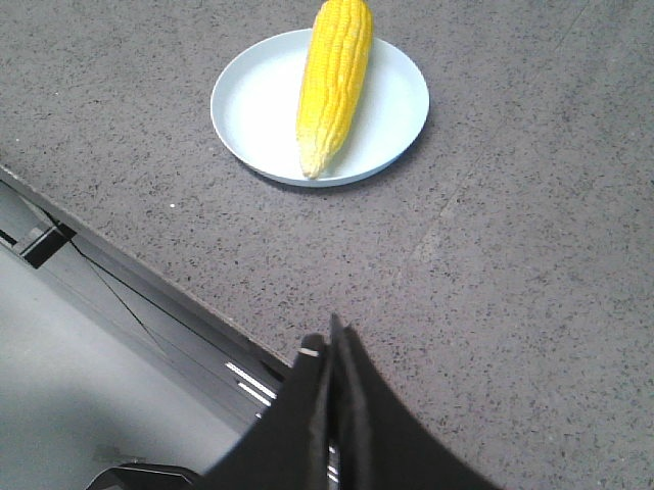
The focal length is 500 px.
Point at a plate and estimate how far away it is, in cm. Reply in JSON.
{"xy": [255, 96], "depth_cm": 45.3}
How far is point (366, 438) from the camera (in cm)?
7.2
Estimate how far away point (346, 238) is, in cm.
37.4
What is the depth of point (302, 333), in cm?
33.5
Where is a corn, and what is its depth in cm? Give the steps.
Pixel: (341, 38)
Edges: (302, 82), (358, 93)
Span in the image = √((358 − 302)² + (93 − 82)²) = 57 px
Actual span ≈ 4.5 cm
Distance = focal length × actual span ÷ span in the image = 500 × 4.5 ÷ 57 = 39.5 cm
